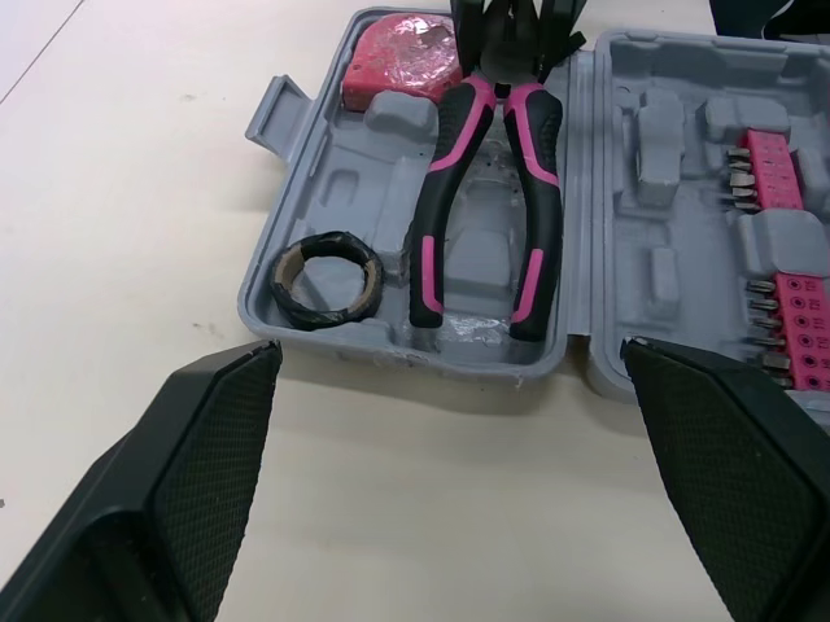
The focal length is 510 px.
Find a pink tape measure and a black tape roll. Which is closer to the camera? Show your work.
Pink tape measure: pixel (396, 58), depth ≈ 25.9 cm
Black tape roll: pixel (291, 299), depth ≈ 19.6 cm
Compare the depths: 19.6 < 25.9
Closer: black tape roll
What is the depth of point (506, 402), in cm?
18.5
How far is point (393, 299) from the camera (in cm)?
20.4
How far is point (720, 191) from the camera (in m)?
0.218
